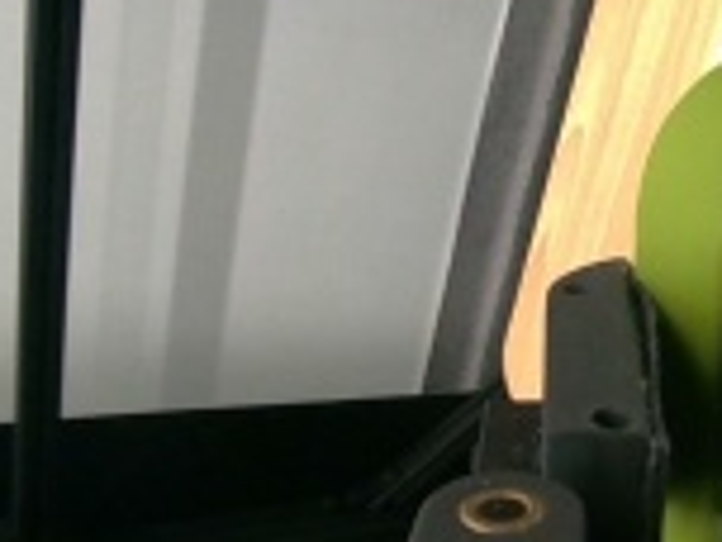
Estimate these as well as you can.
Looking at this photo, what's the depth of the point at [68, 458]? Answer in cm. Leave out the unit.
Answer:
121.9
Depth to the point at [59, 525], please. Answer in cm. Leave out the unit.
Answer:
124.2
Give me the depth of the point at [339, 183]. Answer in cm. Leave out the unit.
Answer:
146.2
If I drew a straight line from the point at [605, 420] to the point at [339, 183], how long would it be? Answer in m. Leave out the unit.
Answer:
1.390
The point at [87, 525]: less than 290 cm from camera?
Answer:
yep
